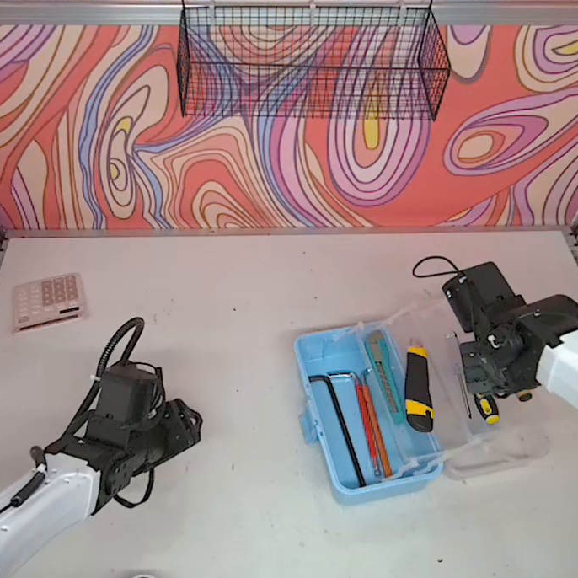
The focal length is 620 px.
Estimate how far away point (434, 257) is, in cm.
70.3
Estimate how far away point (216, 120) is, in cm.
109.7
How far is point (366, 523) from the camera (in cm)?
87.1
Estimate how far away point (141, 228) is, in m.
1.261
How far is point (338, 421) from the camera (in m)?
0.969
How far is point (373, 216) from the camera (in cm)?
126.2
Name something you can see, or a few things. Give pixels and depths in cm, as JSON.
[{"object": "orange hex key", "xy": [382, 447], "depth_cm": 93.6}, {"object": "yellow black utility knife", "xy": [420, 415], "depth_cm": 88.6}]
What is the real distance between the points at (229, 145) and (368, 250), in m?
0.343
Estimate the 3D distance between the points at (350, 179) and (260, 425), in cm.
51.8
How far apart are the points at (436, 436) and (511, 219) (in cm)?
59.7
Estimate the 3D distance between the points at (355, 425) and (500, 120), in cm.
59.8
